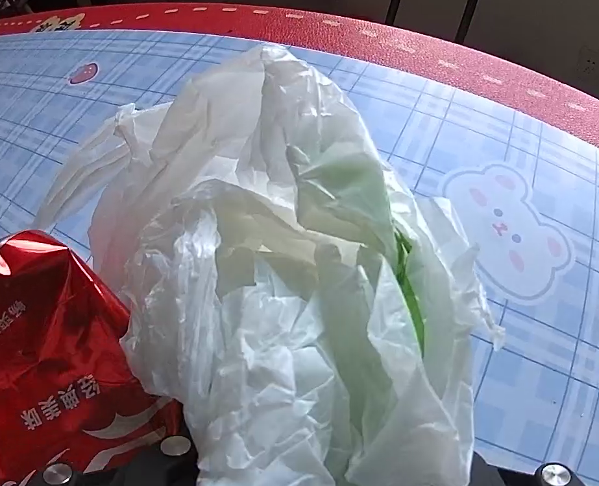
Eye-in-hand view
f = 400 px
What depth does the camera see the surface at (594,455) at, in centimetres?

10.1 centimetres.

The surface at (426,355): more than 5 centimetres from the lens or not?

Yes.

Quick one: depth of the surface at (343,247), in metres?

0.072 metres.

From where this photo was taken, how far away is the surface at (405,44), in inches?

8.6 inches.

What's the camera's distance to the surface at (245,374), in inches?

2.5 inches.

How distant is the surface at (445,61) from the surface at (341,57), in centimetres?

6.2 centimetres.

